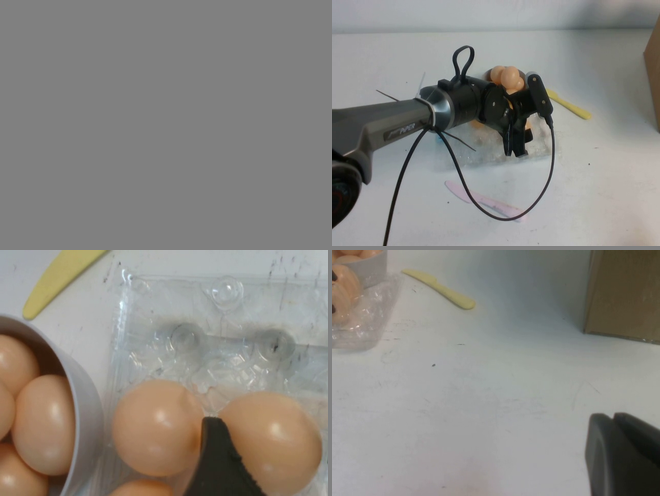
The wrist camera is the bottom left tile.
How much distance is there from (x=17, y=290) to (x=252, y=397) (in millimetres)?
175

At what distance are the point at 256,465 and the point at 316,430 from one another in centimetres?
2.9

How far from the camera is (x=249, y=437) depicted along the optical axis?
12.4cm

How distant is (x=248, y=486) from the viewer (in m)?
0.07

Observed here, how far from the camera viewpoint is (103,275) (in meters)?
0.19

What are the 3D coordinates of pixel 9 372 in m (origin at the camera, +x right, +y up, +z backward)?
(-0.077, 0.002, -0.157)

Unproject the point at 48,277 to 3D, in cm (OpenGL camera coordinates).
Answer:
(-7.7, 6.5, -20.7)

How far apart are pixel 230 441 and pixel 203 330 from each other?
8.6 cm

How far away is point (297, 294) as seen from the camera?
154 mm

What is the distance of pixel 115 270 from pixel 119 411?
0.10 m

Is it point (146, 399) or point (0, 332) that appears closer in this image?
point (146, 399)

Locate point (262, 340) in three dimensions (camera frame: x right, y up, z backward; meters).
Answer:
(0.049, 0.018, -0.157)

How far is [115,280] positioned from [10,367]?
3.09 inches

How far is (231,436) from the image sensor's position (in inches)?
5.02

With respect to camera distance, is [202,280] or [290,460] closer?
[290,460]

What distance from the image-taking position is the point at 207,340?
165 mm

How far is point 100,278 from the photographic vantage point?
0.639ft

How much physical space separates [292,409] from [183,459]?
5.0 cm

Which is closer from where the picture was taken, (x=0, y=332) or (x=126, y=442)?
(x=126, y=442)

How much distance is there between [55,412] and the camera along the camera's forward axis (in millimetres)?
146

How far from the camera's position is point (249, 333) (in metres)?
0.16
